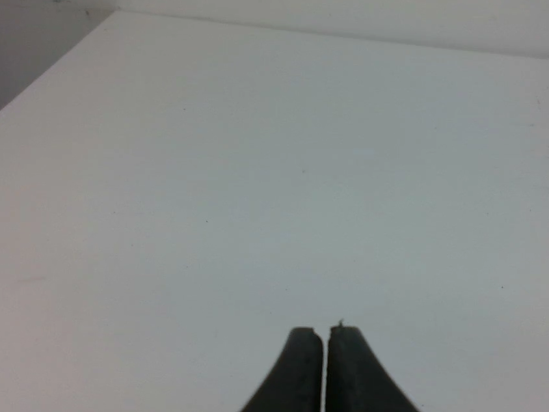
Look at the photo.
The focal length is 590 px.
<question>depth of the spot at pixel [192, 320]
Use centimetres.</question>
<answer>The spot at pixel [192, 320] appears at a camera distance of 30.0 centimetres.</answer>
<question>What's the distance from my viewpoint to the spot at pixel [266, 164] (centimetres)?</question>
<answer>The camera is separated from the spot at pixel [266, 164] by 40.2 centimetres.</answer>
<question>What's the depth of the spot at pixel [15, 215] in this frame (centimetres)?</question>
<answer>The distance between the lens and the spot at pixel [15, 215] is 36.1 centimetres.</answer>
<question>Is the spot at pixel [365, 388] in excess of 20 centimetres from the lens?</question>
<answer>No</answer>
